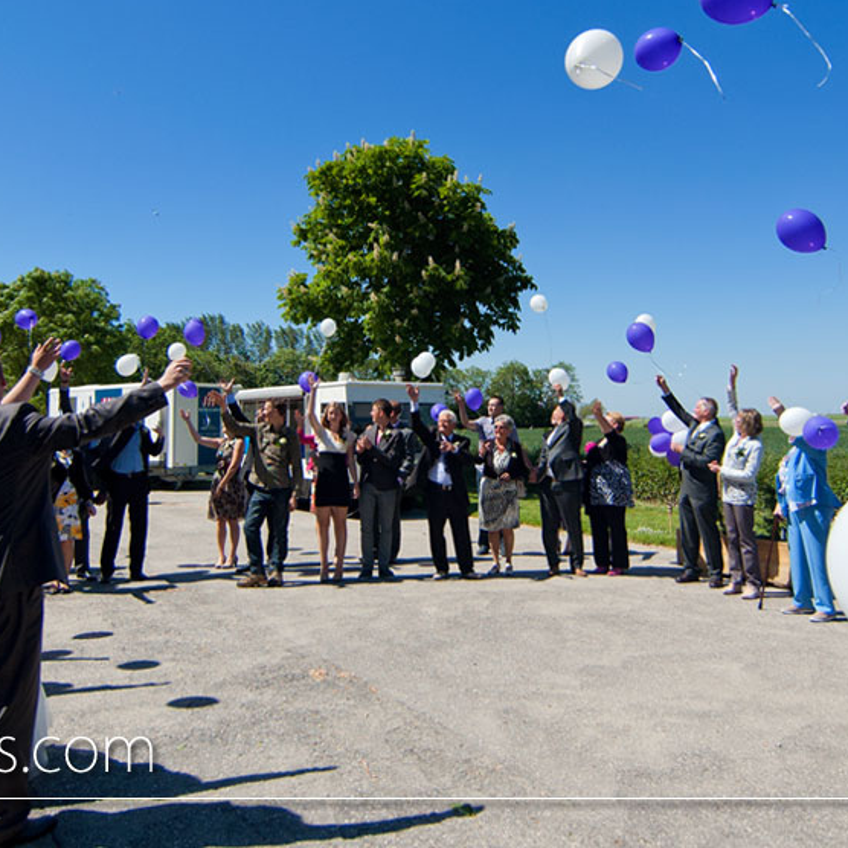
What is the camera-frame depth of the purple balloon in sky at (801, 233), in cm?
461.7
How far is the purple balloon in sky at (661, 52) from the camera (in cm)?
483.6
